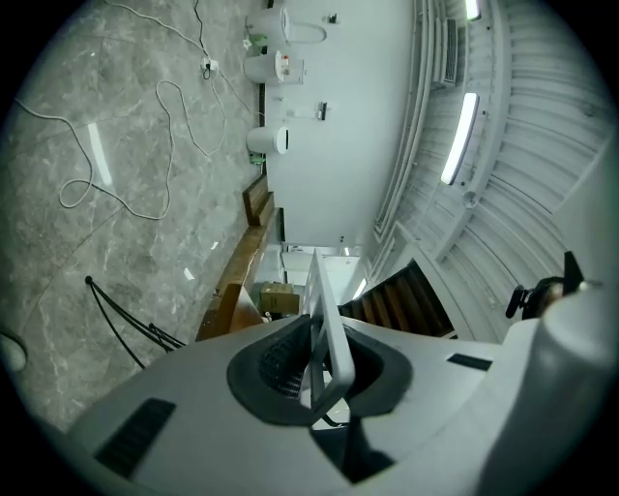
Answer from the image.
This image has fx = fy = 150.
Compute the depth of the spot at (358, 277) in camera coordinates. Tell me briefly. Measured from the camera, the spot at (358, 277) is 4.504m away.
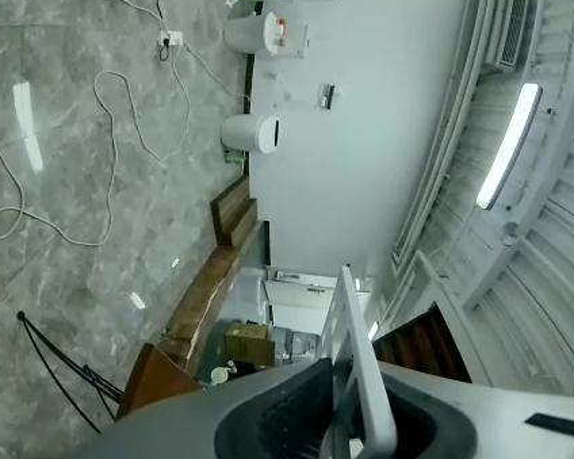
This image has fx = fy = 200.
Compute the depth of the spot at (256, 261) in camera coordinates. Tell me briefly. Measured from the camera, the spot at (256, 261) is 3.116m away.
